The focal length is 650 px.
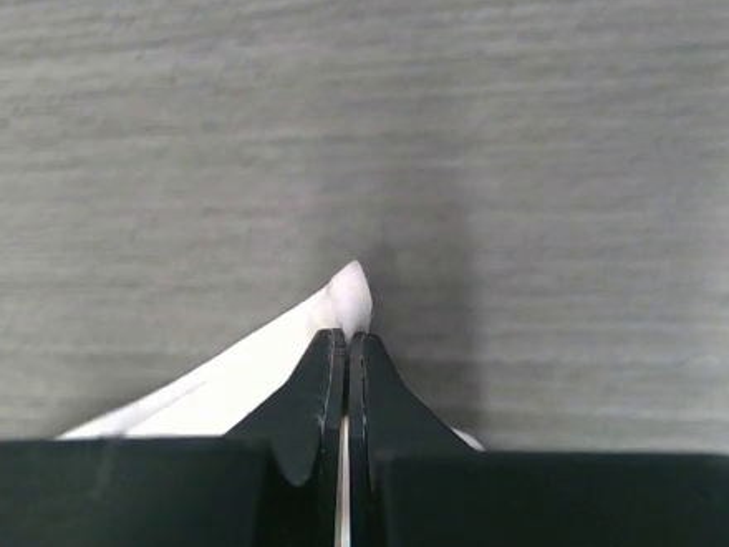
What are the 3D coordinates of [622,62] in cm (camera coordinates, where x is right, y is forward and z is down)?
(5.6, 14.1, -4.6)

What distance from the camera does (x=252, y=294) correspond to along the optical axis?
158 millimetres

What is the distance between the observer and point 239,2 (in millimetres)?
157

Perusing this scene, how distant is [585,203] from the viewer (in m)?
0.143

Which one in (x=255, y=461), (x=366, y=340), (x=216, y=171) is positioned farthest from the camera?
(x=216, y=171)

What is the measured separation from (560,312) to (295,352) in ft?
0.205

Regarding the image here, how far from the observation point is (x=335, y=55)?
0.153 m

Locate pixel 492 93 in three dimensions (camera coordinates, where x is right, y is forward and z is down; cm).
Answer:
(2.9, 14.6, -4.1)

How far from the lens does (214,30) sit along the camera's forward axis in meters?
0.159

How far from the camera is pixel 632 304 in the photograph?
0.465 feet

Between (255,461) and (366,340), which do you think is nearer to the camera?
(255,461)

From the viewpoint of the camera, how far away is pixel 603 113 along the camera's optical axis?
0.465 feet

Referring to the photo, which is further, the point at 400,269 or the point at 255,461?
the point at 400,269

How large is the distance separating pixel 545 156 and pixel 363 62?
0.047 metres

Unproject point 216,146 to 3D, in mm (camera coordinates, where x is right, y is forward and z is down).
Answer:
(-37, 160, -31)

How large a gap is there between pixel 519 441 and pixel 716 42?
0.096m

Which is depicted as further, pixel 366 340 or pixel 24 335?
pixel 24 335

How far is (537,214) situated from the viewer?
0.145m

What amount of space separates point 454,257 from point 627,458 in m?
0.115

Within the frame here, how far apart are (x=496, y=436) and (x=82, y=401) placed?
0.348ft

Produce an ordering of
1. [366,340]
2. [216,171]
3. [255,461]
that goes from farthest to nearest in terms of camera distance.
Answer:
[216,171], [366,340], [255,461]

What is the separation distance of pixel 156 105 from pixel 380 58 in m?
0.058

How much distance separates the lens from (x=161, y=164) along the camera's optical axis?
6.40 inches
